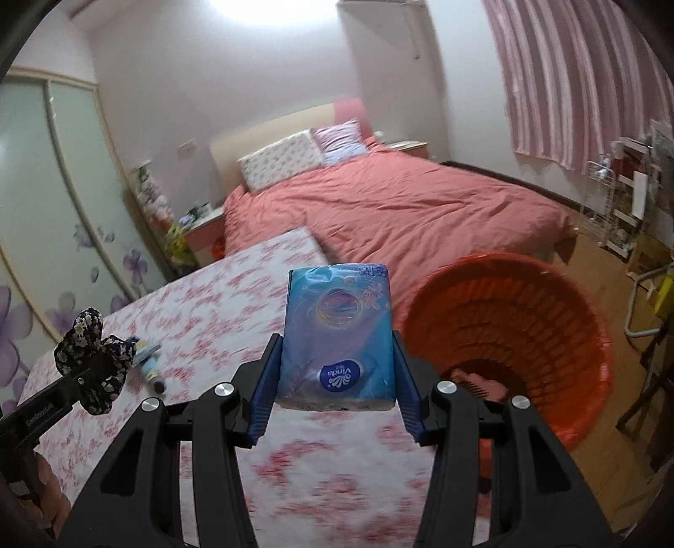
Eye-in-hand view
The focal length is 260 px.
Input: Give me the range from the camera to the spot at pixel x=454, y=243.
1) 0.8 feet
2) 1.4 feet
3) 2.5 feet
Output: 3) 2.5 feet
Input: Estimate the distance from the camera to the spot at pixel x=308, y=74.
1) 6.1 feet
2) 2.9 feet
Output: 1) 6.1 feet
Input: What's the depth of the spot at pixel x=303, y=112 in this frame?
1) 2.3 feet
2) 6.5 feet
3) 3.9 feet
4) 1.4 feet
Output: 2) 6.5 feet
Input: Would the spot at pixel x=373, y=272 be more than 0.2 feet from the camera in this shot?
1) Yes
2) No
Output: 1) Yes
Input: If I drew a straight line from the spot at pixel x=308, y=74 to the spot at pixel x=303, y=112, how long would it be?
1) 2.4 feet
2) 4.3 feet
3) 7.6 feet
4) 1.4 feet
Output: 4) 1.4 feet
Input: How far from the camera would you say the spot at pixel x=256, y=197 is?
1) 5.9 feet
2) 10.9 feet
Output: 1) 5.9 feet
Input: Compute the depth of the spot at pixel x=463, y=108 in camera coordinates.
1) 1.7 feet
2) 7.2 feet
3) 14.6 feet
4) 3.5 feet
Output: 2) 7.2 feet
